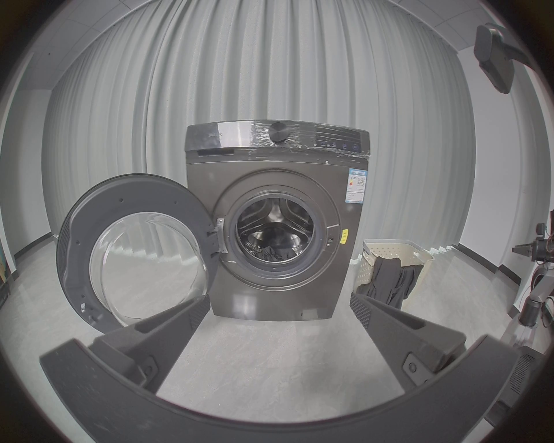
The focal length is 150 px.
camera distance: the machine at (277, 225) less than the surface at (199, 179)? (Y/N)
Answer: N.
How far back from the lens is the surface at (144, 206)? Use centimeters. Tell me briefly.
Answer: In this image, the depth of the surface at (144, 206) is roughly 27.5 centimeters.
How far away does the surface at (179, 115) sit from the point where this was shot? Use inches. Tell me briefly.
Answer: The surface at (179, 115) has a depth from the camera of 31.3 inches.
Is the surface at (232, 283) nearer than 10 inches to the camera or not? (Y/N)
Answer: N.
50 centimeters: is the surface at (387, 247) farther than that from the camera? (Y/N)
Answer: Y.
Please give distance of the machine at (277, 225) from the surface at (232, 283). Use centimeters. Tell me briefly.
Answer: Measured in 3D, the distance from the machine at (277, 225) to the surface at (232, 283) is 39.5 centimeters.
